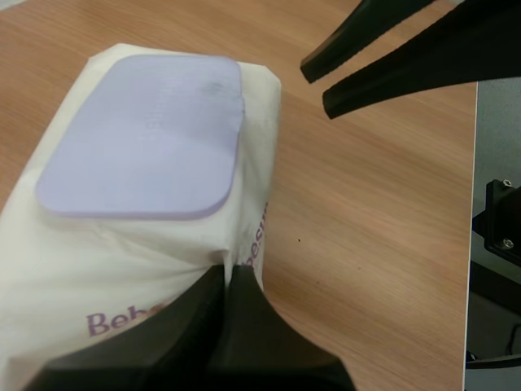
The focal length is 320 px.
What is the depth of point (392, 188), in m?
0.261
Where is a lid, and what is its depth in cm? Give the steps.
Position in the image: (142, 135)
Edge pixels: (64, 133), (238, 139)
Size in pixels = √((238 - 64)² + (139 - 133)²) = 174 px
Real size ≈ 7.1 cm
Distance = focal length · real size / size in pixels = 320 · 7.1 / 174 = 13.1 cm
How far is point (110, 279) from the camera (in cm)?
10.8
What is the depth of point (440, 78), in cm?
10.5
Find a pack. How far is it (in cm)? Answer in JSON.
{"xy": [123, 252], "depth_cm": 10.9}
